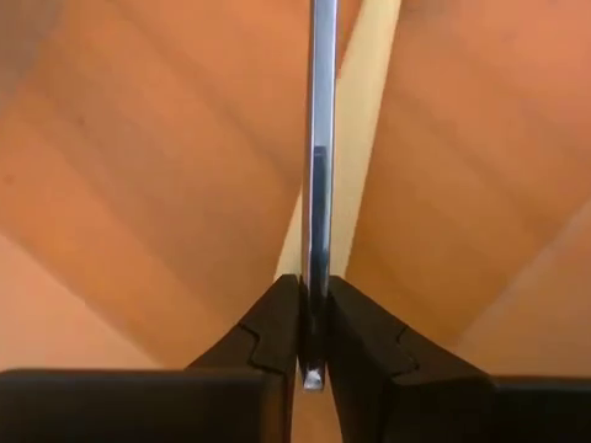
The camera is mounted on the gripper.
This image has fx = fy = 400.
1. Range to the spot at pixel column 47, row 364?
Roughly 14 centimeters
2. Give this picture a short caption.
Slim metal object at a gripper's fingertips
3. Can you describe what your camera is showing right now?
A long, thin, shiny metal object sits between dark gripper fingers, above a blurry orange-brown surface with a pale yellowish strip across it.
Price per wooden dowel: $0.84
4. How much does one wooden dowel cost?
One wooden dowel costs $0.84.
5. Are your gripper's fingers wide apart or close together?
Close together
6. Between the spot at pixel column 207, row 220 and the point @ column 318, row 147, what's closest to the camera?
The point @ column 318, row 147
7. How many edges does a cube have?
12 edges
